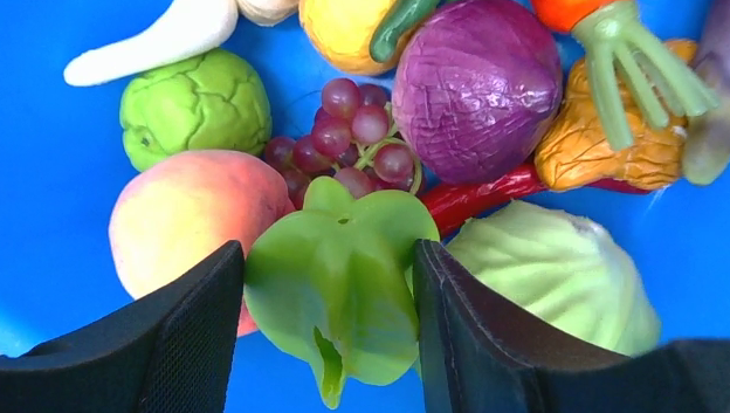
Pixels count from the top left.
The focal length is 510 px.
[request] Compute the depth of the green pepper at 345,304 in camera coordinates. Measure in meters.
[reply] ~0.132m
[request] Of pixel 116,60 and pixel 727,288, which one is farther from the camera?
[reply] pixel 116,60
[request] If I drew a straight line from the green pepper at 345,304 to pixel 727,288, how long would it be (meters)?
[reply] ~0.140m
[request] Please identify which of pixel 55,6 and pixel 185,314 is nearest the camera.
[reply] pixel 185,314
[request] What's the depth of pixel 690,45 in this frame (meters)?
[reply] ~0.202m
